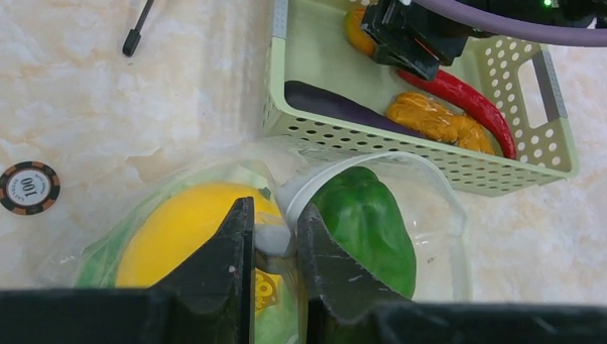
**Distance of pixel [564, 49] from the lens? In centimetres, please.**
63.2 centimetres.

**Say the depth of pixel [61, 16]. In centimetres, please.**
35.3 centimetres.

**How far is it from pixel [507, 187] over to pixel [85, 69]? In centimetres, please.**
39.8 centimetres.

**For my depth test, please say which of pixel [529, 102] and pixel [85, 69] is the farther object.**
Pixel [529, 102].

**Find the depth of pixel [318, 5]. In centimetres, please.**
47.3 centimetres.

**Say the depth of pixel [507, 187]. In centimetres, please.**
43.0 centimetres.

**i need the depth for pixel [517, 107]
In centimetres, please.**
47.2 centimetres.

